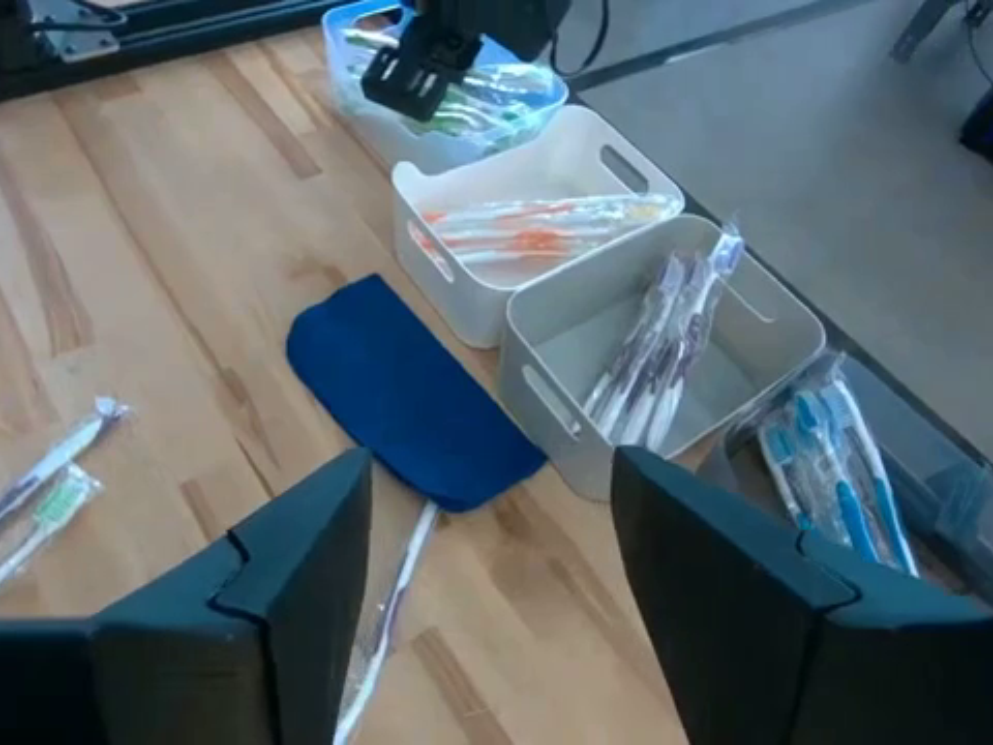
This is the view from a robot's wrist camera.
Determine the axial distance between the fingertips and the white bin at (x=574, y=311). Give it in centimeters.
~38.9 cm

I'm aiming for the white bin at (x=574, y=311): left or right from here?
right

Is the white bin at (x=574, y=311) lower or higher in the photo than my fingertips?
higher

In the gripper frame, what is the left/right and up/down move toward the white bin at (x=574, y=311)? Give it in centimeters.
8.6 cm to the right, 8.2 cm down

